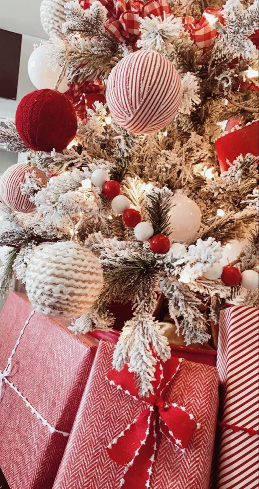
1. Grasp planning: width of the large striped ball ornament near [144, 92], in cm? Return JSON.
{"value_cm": 10.7}
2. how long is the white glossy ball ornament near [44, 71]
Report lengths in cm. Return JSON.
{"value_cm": 9.4}
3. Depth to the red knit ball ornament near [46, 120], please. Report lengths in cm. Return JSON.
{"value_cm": 61.5}
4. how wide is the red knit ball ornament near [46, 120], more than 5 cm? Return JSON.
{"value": true}
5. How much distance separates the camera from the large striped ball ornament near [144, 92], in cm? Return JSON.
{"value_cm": 55.0}
